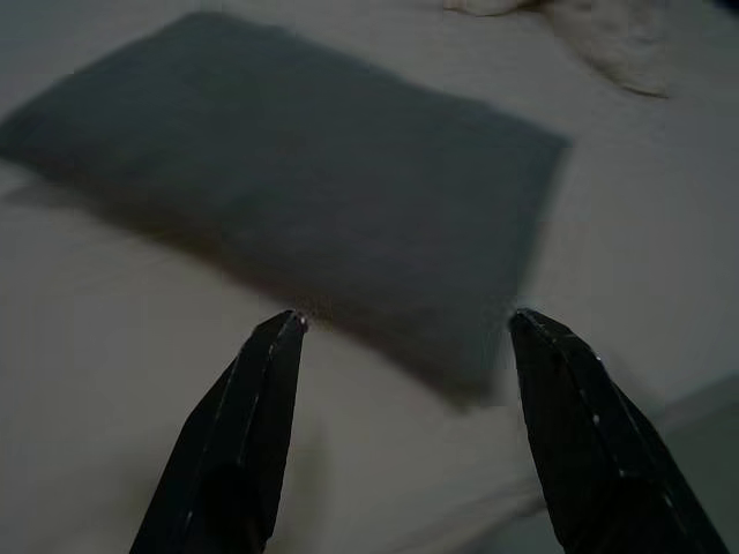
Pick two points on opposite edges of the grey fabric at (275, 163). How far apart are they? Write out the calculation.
Physical span: about 35.4 cm
Edges: (72, 75), (522, 271)
Apparent span = sqrt((522 - 72)^2 + (271 - 75)^2) = 491 px
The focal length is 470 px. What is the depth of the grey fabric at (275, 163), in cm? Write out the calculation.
Distance = focal length * physical span / apparent span = 470 * 35.4 / 491 = 33.9 cm
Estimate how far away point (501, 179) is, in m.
0.345
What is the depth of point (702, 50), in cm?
76.6
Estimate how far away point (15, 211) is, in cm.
41.3
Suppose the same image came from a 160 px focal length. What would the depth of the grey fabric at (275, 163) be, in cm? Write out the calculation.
Distance = focal length * physical span / apparent span = 160 * 35.4 / 491 = 11.5 cm
